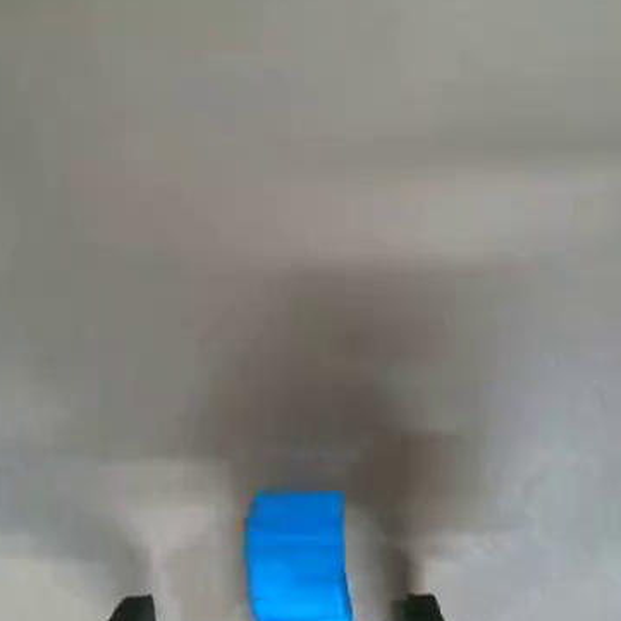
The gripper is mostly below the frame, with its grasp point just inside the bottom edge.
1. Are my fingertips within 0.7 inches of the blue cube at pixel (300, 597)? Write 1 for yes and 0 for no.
0
